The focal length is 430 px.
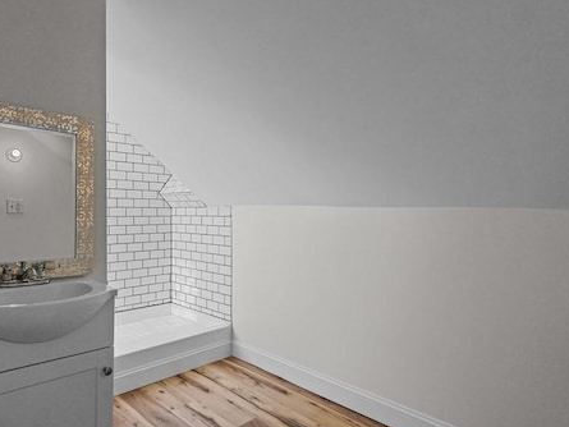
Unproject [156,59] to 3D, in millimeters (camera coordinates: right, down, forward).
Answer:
(-741, -892, 2383)

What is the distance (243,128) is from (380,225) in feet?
3.29

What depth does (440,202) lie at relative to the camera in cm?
233

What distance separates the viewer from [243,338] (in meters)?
3.51

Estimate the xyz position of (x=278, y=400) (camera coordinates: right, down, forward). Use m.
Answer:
(-0.05, 1.22, 2.85)

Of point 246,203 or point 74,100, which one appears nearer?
point 74,100

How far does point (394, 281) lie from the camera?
2.59m

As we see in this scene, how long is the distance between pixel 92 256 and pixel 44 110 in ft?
2.26

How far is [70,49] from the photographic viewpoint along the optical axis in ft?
6.00

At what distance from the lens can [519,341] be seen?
216 cm

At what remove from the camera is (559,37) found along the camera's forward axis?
54.5 inches

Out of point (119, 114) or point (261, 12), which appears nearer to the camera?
point (261, 12)

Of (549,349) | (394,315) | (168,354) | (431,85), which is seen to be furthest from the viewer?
(168,354)

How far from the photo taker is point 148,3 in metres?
2.03

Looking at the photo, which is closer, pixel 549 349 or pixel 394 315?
pixel 549 349

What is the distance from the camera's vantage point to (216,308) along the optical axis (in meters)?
3.72

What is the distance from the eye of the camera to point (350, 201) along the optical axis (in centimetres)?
271

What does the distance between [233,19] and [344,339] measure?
2.03 metres

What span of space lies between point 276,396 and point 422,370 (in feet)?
3.20

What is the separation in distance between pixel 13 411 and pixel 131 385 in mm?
1538

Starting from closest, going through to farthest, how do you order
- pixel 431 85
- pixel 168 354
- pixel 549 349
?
1. pixel 431 85
2. pixel 549 349
3. pixel 168 354

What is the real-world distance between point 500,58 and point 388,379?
188cm

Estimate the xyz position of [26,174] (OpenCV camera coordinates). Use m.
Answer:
(-1.08, -0.16, 1.68)
